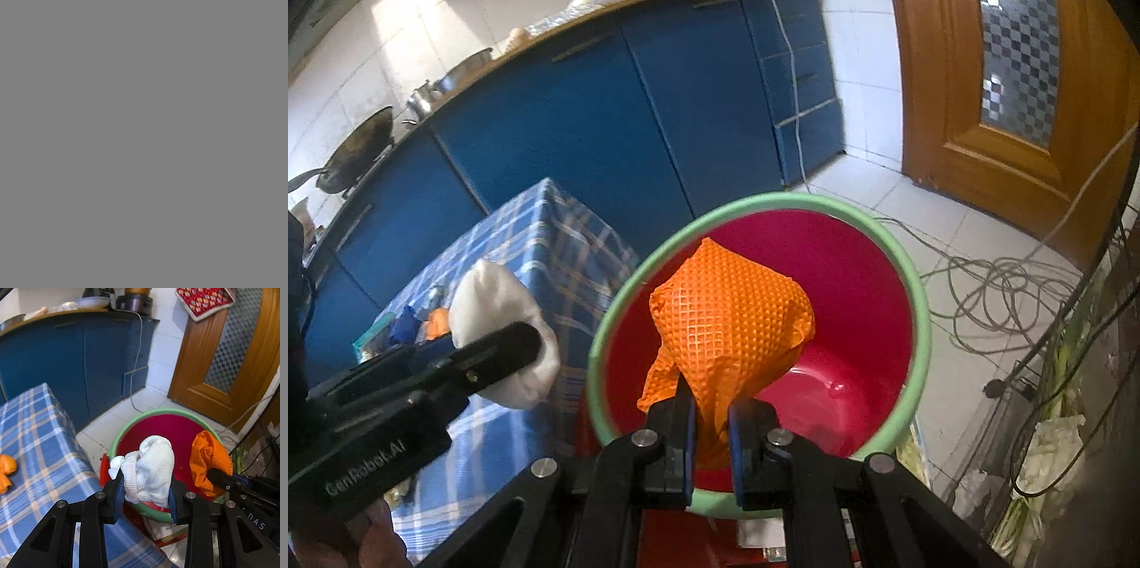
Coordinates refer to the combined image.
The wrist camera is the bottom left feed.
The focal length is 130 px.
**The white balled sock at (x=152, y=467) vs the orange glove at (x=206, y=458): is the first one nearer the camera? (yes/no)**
yes

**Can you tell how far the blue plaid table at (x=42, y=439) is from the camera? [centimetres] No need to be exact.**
19

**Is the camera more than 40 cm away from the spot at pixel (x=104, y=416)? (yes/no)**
yes

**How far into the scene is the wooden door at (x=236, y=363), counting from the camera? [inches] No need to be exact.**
31

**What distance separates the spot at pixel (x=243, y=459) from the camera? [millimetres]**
489

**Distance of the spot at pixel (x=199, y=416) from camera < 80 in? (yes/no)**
yes

